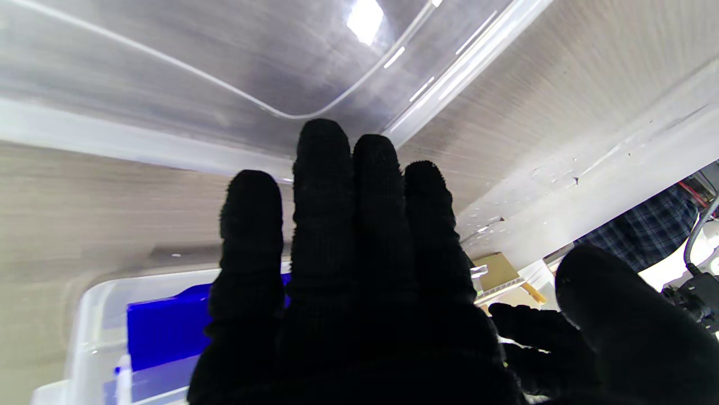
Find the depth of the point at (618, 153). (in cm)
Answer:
32.4 centimeters
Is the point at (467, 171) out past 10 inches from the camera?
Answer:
No
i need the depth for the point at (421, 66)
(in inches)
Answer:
4.4 inches
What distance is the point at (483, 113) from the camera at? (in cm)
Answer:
15.5 centimeters
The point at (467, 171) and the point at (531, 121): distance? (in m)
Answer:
0.048 meters
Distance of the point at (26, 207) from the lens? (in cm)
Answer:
9.5 centimeters
